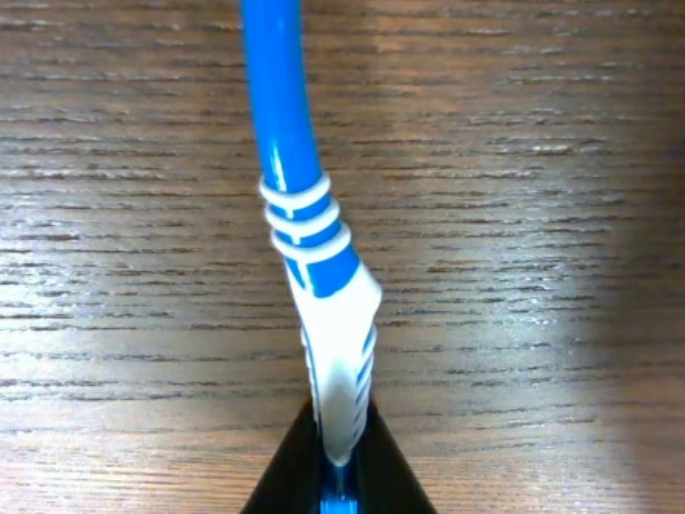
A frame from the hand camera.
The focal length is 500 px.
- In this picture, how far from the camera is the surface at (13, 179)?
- ~6.5 centimetres
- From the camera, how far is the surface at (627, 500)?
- ~11.1 centimetres
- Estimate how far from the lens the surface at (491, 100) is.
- ~6.0 centimetres
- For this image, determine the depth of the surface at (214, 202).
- ~6.7 centimetres
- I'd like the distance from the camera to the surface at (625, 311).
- ~7.9 centimetres
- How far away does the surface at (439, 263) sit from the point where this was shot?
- ~7.3 centimetres
